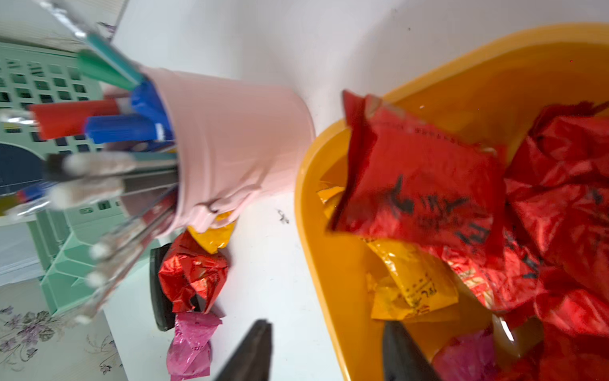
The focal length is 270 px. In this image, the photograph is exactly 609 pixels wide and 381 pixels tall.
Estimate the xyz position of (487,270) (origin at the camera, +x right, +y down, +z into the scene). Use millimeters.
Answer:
(93, 38, 132)

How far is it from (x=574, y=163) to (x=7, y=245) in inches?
31.18

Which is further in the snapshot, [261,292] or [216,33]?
[261,292]

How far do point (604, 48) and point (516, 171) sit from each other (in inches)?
1.84

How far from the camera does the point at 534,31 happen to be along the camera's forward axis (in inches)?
3.29

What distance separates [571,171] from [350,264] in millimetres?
118

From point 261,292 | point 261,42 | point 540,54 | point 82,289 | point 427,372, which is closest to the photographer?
point 427,372

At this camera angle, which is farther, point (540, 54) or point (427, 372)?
point (540, 54)

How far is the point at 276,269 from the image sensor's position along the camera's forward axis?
27.8cm

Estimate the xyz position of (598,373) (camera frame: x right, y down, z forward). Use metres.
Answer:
(0.112, 0.064, 0.096)

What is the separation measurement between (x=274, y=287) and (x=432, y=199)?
0.221 m

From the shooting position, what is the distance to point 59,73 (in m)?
0.415

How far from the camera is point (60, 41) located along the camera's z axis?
41.3 centimetres

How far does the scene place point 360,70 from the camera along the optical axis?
0.186 meters

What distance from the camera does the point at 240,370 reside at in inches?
2.57

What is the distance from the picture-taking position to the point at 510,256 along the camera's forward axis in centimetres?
12.1

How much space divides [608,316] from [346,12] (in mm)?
200

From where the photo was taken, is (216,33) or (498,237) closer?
(498,237)

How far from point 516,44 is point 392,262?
104 millimetres

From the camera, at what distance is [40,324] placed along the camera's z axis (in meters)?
0.637

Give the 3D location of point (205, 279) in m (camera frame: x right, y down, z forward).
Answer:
(-0.107, 0.090, 0.302)

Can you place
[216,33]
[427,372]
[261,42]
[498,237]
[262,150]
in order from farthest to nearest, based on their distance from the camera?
[216,33] > [261,42] > [262,150] > [498,237] > [427,372]

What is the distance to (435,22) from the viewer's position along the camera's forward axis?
0.503 ft
